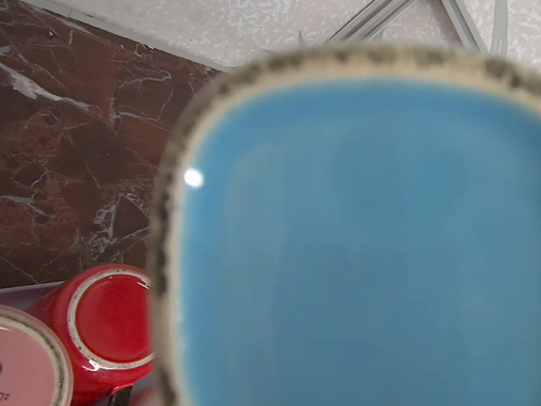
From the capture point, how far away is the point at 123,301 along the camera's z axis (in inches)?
12.35

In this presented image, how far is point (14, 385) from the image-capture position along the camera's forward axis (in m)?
0.23

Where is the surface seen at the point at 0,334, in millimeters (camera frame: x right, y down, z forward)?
(-132, 64, 233)

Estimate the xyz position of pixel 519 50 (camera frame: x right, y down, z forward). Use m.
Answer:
(0.403, -0.237, 0.547)

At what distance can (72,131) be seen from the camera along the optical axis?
18.05 inches

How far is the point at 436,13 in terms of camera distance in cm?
63.7

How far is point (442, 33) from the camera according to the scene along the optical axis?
0.63 metres

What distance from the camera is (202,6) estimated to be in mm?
614

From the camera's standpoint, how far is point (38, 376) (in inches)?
9.20

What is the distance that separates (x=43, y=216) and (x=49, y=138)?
8.0cm

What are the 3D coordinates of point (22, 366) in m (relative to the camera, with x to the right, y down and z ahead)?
(-0.123, 0.081, 0.233)

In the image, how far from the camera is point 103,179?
0.45 metres

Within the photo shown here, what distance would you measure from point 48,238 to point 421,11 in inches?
25.02

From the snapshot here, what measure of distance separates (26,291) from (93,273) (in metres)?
0.08

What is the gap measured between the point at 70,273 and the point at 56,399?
0.573ft

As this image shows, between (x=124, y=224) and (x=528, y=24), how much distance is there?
2.084 ft

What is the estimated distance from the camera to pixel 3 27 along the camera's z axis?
0.46 meters
